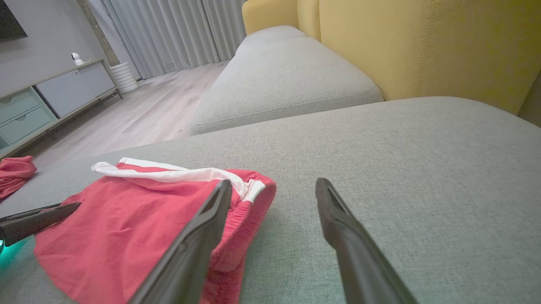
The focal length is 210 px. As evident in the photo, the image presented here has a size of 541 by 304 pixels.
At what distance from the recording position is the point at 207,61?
3.389 meters

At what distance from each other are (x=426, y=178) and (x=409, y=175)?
1.6cm

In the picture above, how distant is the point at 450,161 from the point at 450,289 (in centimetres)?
14.8

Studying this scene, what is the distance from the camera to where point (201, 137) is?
1.304ft

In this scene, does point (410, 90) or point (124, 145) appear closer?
point (410, 90)

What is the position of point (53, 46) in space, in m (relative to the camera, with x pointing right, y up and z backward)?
(-2.332, 1.315, -2.076)

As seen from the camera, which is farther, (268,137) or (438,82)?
(438,82)

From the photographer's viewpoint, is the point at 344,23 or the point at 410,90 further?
the point at 344,23

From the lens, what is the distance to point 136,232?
0.201m

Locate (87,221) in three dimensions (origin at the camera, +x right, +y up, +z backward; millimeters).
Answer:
(-208, -60, -229)

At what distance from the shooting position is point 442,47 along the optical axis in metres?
0.404

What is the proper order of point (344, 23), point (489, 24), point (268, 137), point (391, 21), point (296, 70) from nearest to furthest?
1. point (268, 137)
2. point (489, 24)
3. point (391, 21)
4. point (296, 70)
5. point (344, 23)

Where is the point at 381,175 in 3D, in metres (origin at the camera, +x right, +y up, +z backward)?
(0.119, -0.008, -0.223)

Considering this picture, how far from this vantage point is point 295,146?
295 millimetres

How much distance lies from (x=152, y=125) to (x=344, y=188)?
69.92 inches

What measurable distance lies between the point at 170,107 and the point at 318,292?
2.132 meters

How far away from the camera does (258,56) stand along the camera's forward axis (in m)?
0.965

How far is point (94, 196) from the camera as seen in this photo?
0.254m

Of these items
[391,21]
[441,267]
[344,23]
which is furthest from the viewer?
[344,23]

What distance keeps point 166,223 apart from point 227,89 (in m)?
0.566

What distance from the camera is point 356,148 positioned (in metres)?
0.268

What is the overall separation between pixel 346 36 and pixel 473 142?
29.65 inches

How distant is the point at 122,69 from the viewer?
107.61 inches
